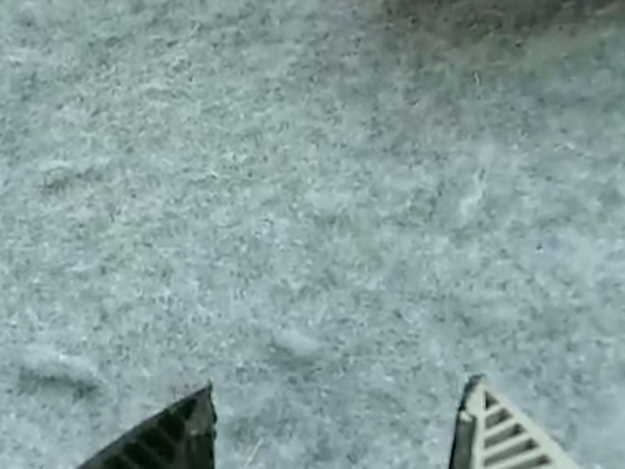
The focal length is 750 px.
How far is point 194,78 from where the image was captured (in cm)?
17.5

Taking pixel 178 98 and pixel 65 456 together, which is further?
pixel 178 98

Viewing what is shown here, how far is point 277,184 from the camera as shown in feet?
0.539

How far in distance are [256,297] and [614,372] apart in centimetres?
7.1

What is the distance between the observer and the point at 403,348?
15.0cm

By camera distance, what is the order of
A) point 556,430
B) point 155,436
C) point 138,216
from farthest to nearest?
point 138,216
point 556,430
point 155,436

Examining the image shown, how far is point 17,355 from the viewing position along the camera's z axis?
15.7 centimetres

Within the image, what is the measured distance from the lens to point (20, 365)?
0.156 metres

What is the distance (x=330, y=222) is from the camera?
0.526ft

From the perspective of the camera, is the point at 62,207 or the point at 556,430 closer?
the point at 556,430

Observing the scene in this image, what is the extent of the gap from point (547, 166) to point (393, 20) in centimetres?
4.7

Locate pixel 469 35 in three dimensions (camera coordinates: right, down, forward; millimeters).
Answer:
(34, -43, 169)

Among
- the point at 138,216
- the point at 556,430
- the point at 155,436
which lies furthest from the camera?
the point at 138,216

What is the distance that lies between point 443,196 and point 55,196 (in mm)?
87

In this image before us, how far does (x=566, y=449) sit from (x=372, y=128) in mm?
76

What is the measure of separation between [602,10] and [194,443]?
124 mm

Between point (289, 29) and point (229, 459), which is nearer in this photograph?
point (229, 459)

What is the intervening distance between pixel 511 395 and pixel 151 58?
11.0 cm

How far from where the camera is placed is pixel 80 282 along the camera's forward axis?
0.162m

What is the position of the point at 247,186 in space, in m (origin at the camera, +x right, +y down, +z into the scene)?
(-0.014, -0.011, 0.165)

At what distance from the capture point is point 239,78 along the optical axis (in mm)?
174

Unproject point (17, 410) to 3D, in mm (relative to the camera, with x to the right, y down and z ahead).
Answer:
(-63, 37, 153)

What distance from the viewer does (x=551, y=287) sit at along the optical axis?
15.1 centimetres
